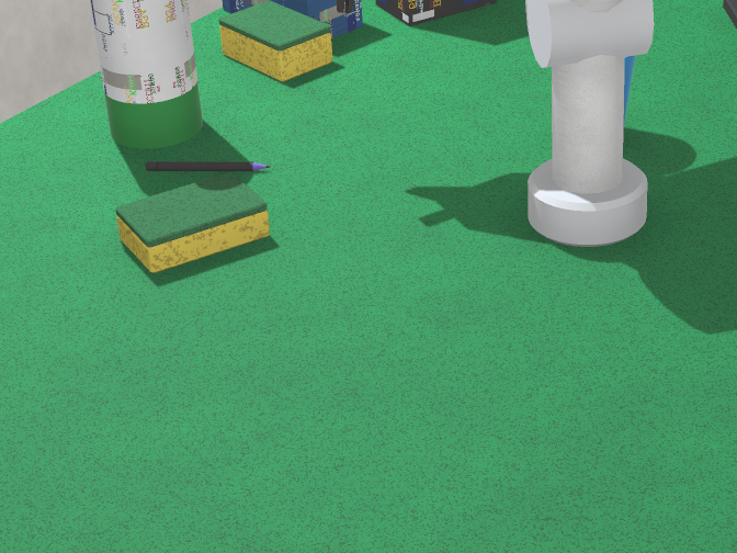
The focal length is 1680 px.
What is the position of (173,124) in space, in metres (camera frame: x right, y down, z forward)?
(-0.156, -0.122, 1.352)

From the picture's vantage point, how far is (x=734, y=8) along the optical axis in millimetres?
1494

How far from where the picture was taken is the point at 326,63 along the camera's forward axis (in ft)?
4.833

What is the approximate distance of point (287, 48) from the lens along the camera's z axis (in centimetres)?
144.0

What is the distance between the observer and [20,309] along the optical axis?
1157 millimetres

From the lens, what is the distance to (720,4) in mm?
1538

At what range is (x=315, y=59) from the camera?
57.61 inches

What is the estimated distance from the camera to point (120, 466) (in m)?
0.998

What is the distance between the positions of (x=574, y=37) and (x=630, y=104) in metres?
0.280

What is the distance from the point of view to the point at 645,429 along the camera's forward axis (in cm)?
99.7

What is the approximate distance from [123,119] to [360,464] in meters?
0.475

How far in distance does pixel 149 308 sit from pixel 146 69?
0.834ft

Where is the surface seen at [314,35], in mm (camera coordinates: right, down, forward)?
(-47, -208, 1452)

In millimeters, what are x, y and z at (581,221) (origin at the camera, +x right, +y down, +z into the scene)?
(148, -38, 1168)

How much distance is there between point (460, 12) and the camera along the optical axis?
1.559 m
